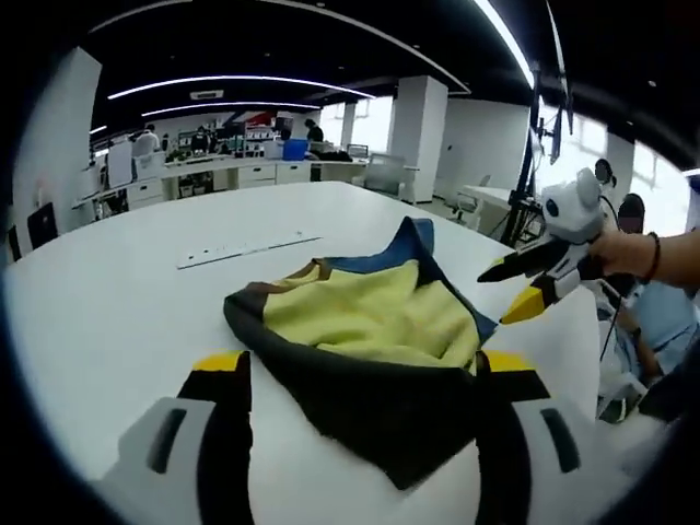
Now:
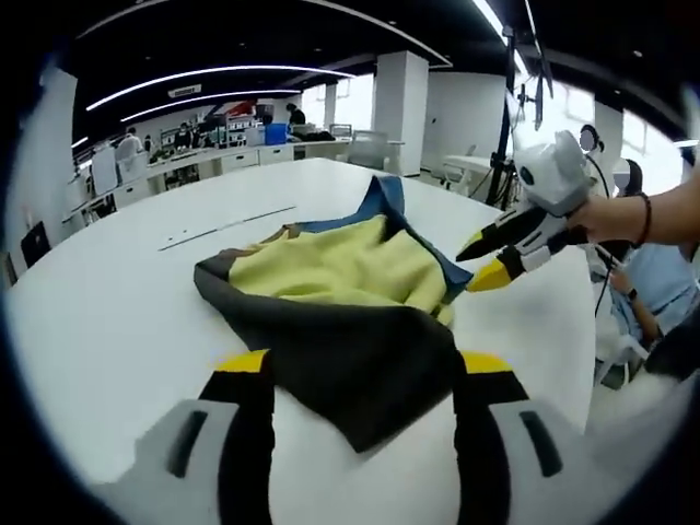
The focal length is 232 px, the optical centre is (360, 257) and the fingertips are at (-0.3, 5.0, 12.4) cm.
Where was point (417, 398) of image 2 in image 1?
[452, 442]
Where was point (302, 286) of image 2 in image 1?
[339, 333]
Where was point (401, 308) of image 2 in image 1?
[443, 369]
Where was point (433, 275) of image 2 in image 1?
[468, 330]
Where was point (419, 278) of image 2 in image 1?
[455, 333]
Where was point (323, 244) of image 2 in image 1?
[357, 289]
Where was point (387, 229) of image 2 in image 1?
[420, 276]
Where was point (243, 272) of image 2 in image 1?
[277, 313]
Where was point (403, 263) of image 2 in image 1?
[440, 317]
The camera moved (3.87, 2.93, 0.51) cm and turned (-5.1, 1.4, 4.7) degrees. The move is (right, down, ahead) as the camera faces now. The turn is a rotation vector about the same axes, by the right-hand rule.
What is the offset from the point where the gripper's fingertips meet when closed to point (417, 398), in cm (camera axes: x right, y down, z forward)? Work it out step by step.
Same point in image 1: (452, 442)
Lens distortion: too large to triangulate
Depth by eye ≈ 13.2 cm
Right of the camera ≈ 3.9 cm
Down from the camera ≈ 9.6 cm
From the fingertips = (right, down, depth) - fingertips = (3.9, 9.6, 13.2) - (-0.3, 5.0, 12.4) = (4.2, 4.6, 0.8) cm
Between the fingers? no
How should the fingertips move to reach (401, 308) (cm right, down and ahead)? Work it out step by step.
Same point in image 1: (443, 369)
Lens distortion: too large to triangulate
Depth by eye ≈ 14.6 cm
Right of the camera ≈ 2.7 cm
Down from the camera ≈ 3.4 cm
From the fingertips = (right, down, depth) - fingertips = (2.7, 3.4, 14.6) - (-0.3, 5.0, 12.4) = (3.0, -1.6, 2.2) cm
Between the fingers? no
